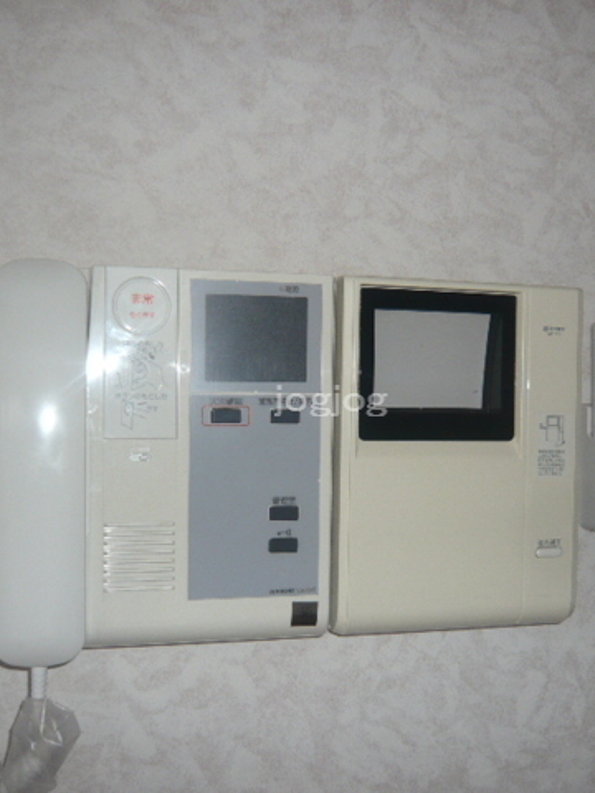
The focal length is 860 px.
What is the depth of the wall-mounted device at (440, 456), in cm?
54.5
